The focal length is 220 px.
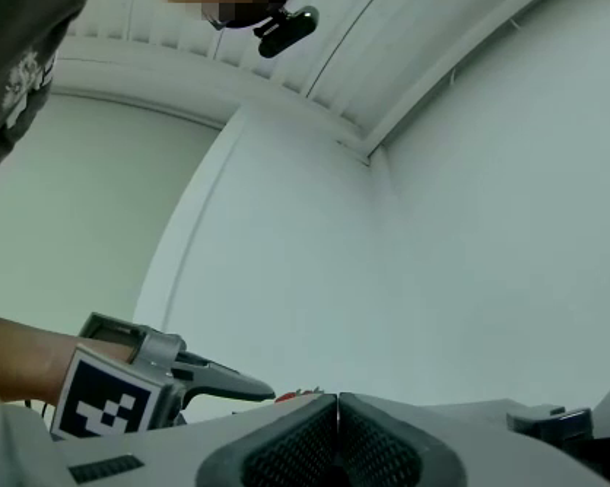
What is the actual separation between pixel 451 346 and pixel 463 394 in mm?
197

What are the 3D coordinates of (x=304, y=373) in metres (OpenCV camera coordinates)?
(-0.015, 0.456, 0.692)

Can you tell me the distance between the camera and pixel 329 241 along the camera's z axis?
42.97 inches

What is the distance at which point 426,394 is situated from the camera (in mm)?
678

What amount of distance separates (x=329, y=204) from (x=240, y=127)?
0.707 m

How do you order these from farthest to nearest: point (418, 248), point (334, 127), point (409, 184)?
point (334, 127), point (409, 184), point (418, 248)

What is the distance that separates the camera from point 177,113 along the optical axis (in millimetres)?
1420

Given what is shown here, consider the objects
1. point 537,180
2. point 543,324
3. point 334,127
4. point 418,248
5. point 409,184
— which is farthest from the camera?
point 334,127

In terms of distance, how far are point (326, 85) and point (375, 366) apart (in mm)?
1877

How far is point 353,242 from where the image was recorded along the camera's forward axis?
3.809ft

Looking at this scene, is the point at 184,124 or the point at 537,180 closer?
the point at 537,180

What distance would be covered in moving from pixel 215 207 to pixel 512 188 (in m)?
1.224

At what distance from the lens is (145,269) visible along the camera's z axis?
34.30 inches

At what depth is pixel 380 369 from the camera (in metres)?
0.801

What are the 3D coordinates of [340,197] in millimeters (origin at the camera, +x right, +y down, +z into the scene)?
(208, -279, 1321)

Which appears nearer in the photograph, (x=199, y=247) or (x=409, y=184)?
(x=199, y=247)

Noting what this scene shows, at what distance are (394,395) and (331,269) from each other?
646 millimetres

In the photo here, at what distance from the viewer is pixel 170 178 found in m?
1.157

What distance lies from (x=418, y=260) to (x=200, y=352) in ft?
3.328

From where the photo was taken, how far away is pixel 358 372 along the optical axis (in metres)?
0.761

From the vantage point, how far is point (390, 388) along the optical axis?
0.765 meters

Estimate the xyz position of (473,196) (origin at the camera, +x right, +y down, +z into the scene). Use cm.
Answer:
(74.3, -24.7, 83.2)

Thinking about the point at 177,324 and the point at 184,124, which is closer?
the point at 177,324
